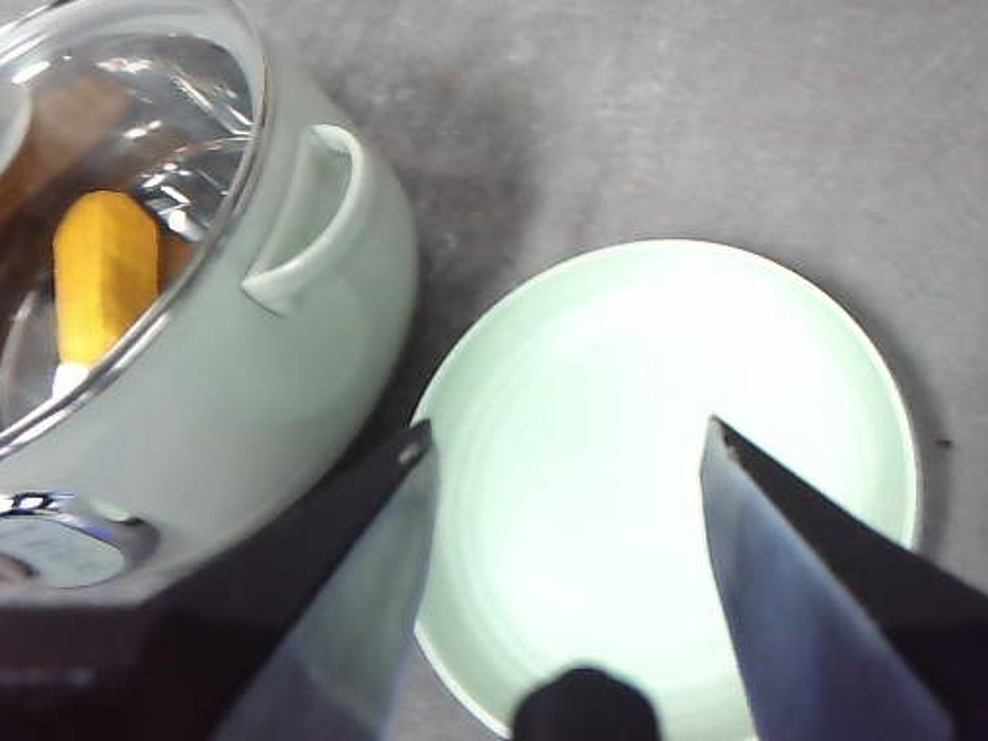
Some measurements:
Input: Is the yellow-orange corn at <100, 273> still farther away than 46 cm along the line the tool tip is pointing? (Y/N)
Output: N
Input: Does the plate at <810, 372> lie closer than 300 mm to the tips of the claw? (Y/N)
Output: Y
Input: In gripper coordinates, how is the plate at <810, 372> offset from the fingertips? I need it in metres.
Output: The TCP reaches the plate at <810, 372> after a tool-frame translation of 0.093 m right, 0.087 m down and 0.187 m forward.
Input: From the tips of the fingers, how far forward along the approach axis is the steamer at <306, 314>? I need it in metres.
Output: Projected onto the approach axis, the distance from the fingertips to the steamer at <306, 314> comes to 0.191 m.
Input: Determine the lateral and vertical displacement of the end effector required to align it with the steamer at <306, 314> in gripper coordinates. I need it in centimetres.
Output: The in-plane displacement from the gripper axis to the steamer at <306, 314> amounts to 10.1 cm left and 6.4 cm down.
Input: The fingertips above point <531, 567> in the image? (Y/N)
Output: Y.
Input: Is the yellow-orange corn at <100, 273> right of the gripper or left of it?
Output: Aligning the TCP with the yellow-orange corn at <100, 273> requires a shift to the left.
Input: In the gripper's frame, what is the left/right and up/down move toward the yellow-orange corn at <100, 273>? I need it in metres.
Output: To center the yellow-orange corn at <100, 273> on the tool axis, the gripper moves 0.210 m left and 0.070 m down.
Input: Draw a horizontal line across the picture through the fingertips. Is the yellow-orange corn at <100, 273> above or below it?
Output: In the picture, the yellow-orange corn at <100, 273> is above the fingertips.
